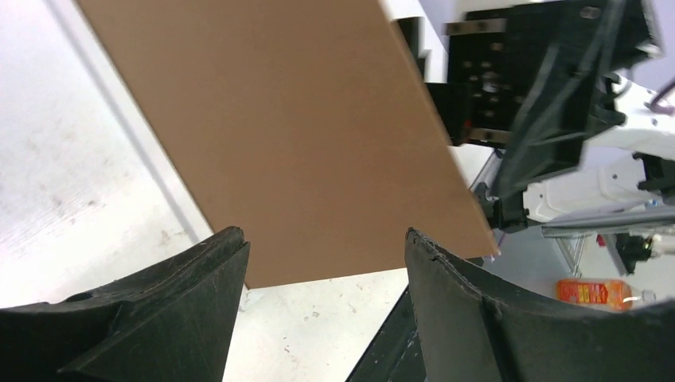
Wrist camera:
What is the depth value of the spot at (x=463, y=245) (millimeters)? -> 244 millimeters
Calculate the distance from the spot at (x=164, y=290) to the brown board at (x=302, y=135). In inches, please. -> 8.0 inches
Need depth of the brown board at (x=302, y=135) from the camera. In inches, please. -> 10.7 inches
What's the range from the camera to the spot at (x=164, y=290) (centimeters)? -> 8.0 centimeters
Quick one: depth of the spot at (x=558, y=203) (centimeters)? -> 59.4 centimeters
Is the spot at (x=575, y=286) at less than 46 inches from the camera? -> yes
